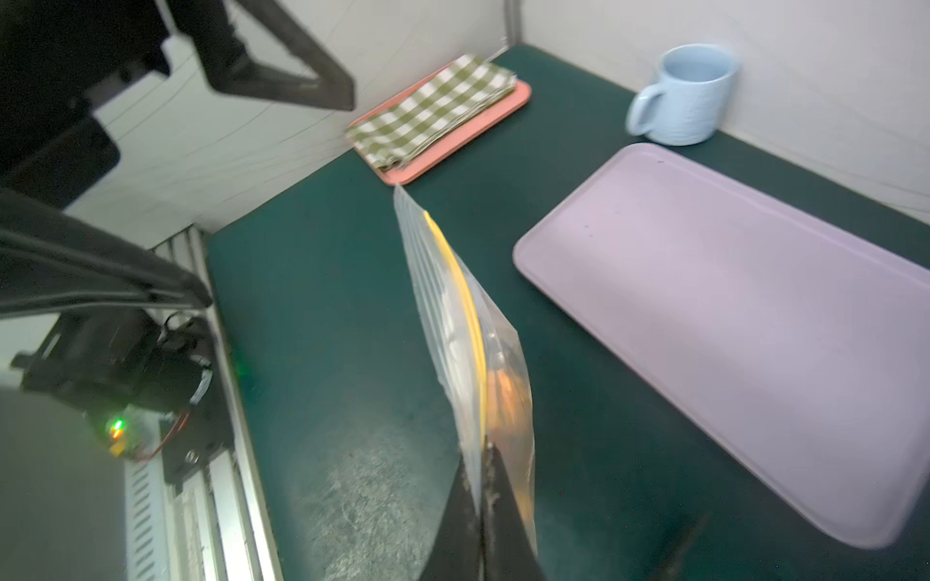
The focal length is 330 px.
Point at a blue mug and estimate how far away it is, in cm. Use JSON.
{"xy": [676, 110], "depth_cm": 44.7}
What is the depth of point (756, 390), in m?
0.304
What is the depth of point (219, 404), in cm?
38.7
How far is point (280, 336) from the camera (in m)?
0.433
